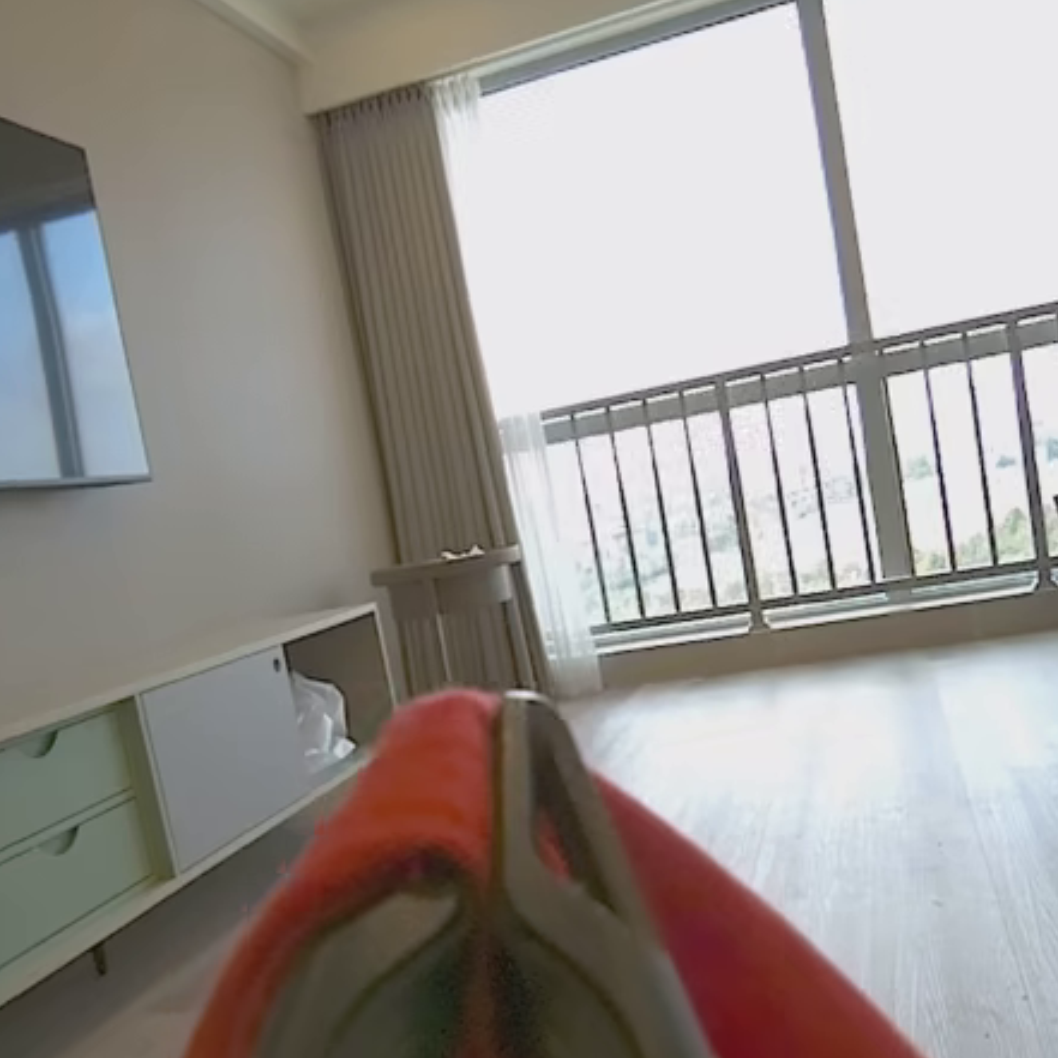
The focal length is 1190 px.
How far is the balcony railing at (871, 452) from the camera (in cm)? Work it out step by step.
Actual size: about 76.5 cm
Opposite edges: (850, 349), (901, 593)
Size in pixels = sqrt((901 - 850)^2 + (593 - 349)^2) = 249 px
Depth = focal length * actual size / size in pixels = 1190 * 76.5 / 249 = 365.6 cm
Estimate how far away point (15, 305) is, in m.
2.30
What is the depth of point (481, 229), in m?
3.75
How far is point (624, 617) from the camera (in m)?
3.94
